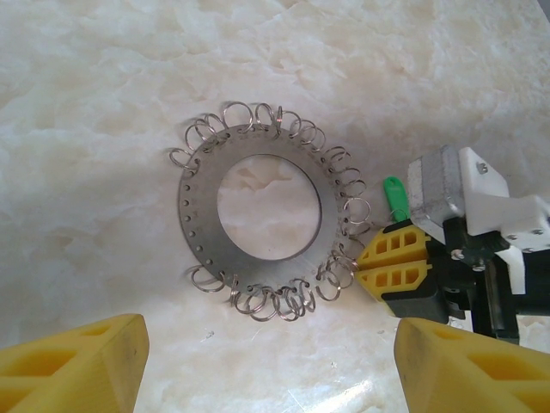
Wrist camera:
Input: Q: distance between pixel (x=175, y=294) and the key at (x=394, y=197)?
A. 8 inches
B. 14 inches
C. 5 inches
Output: A.
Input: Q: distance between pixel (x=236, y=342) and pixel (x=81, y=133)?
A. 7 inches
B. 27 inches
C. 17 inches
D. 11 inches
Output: A.
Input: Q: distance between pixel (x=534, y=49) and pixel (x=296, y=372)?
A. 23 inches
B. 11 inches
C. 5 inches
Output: A.
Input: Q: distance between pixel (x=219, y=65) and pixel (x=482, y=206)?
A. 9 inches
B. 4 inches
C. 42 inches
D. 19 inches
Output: A.
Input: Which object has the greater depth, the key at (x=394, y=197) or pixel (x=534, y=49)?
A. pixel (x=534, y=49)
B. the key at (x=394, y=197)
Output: A.
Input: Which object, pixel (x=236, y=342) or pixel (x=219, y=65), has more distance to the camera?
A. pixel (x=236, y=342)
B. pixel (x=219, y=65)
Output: B.
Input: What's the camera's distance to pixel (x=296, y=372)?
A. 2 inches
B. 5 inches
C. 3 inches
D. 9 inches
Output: D.
